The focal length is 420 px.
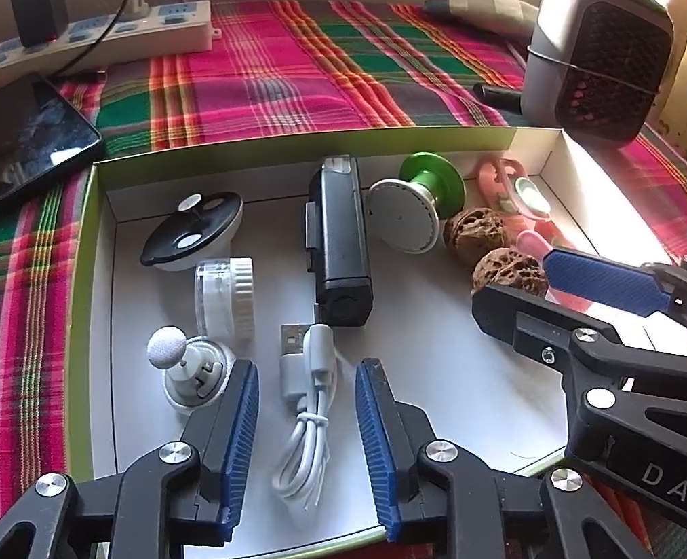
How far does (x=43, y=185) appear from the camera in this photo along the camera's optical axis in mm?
172

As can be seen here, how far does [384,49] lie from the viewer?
0.32 meters

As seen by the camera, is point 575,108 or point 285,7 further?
point 285,7

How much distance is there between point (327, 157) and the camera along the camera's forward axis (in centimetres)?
16.8

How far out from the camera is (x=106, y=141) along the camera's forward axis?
0.20 metres

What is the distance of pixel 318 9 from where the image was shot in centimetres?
37.9

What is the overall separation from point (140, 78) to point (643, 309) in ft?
1.06

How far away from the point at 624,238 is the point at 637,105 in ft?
0.47

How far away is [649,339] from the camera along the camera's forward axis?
16.8cm

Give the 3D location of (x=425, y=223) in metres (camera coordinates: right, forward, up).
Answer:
(0.032, 0.158, 0.021)

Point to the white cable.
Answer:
[307, 416]

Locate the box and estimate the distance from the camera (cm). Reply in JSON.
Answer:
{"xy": [87, 294], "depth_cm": 11.7}

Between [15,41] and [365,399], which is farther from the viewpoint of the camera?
[15,41]

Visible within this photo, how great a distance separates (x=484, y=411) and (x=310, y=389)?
6.3 centimetres

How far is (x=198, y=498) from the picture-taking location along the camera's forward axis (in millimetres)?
69

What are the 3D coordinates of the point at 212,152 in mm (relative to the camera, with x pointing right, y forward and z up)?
(-52, 155, 51)

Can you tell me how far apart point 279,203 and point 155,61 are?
193 millimetres

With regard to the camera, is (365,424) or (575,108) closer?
(365,424)

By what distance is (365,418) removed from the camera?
0.336 ft
